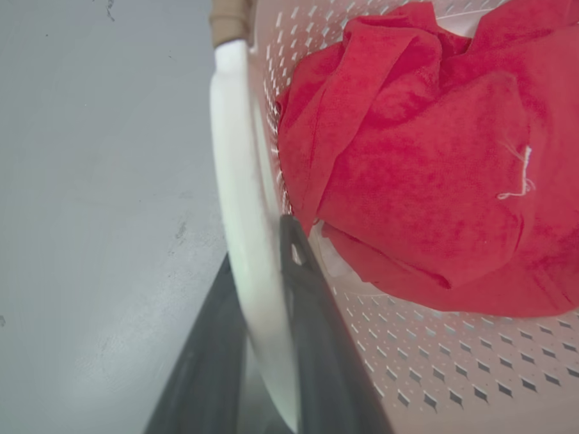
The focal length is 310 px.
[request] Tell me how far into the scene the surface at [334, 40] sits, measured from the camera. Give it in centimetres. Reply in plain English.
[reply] That's 20.3 cm.
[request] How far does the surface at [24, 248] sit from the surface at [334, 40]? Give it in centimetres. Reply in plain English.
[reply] Roughly 42.4 cm in a straight line.
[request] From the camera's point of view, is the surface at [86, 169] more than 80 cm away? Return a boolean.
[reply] false
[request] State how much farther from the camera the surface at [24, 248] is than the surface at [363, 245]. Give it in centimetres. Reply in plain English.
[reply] I'd say 15.2 cm.
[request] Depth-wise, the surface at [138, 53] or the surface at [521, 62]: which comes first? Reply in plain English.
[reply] The nearer one is the surface at [521, 62].
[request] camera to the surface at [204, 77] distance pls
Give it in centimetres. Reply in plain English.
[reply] The camera is 37.3 cm from the surface at [204, 77].
